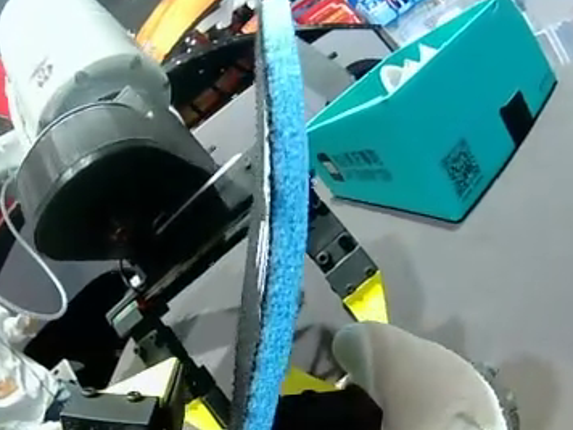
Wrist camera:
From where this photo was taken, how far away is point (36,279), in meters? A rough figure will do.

2.22 m.

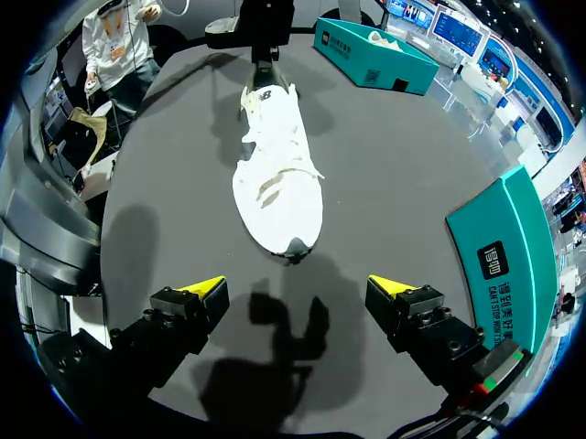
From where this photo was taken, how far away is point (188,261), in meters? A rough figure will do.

0.22 m.

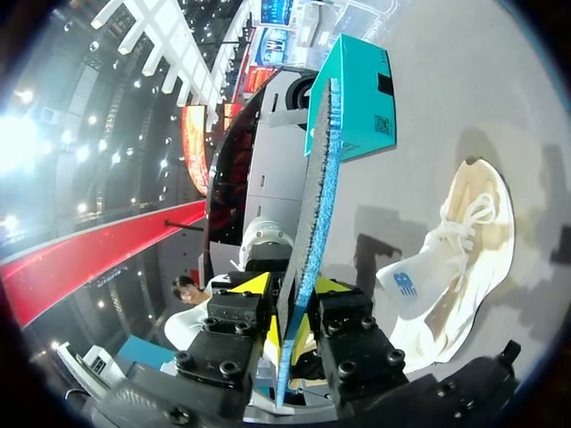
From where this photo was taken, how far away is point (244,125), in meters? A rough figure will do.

2.53 m.

